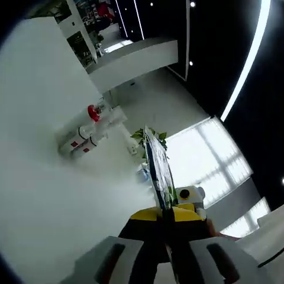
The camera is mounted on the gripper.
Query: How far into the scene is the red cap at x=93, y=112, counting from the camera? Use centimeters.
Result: 27.3 centimeters
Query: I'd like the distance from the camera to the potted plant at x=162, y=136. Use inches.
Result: 48.1 inches
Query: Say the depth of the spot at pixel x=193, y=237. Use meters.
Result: 0.051 meters
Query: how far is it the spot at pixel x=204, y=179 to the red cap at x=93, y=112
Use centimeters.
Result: 247.7 centimeters
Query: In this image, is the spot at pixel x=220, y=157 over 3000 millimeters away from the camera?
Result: no
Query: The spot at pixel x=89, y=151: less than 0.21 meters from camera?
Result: no
